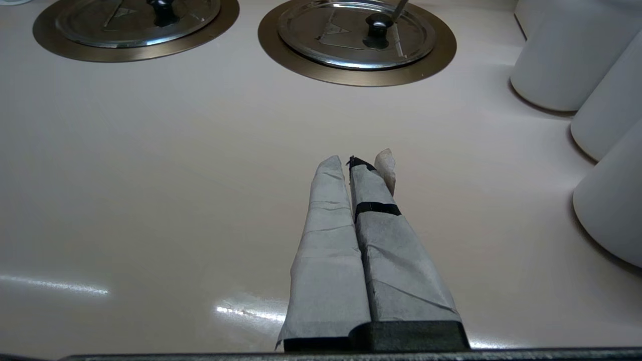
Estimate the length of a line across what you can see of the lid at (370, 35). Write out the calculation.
True size ≈ 23.7 cm
Edge pixels: (279, 35), (435, 35)
Size in the image = 435 − 279 = 156 px
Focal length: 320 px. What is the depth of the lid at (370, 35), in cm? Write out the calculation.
Distance from the camera = focal length × true size ÷ size in the image = 320 × 23.7 ÷ 156 = 48.6 cm
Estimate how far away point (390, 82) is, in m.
0.413
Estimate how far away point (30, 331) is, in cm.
21.5
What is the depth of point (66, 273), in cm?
24.0
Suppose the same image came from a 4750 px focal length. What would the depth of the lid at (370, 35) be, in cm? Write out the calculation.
Distance from the camera = focal length × true size ÷ size in the image = 4750 × 23.7 ÷ 156 = 721.6 cm
